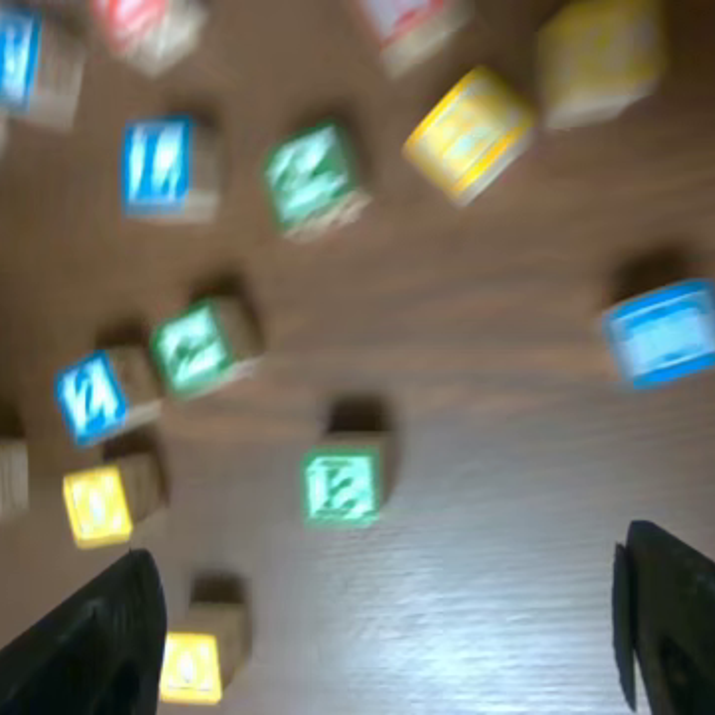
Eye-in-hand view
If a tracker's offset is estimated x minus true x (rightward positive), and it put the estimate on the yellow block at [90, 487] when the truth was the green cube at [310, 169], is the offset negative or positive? negative
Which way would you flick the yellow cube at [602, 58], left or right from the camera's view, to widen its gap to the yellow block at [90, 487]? right
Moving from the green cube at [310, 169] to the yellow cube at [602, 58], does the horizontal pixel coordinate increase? yes
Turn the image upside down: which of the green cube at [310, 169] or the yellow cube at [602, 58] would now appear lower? the yellow cube
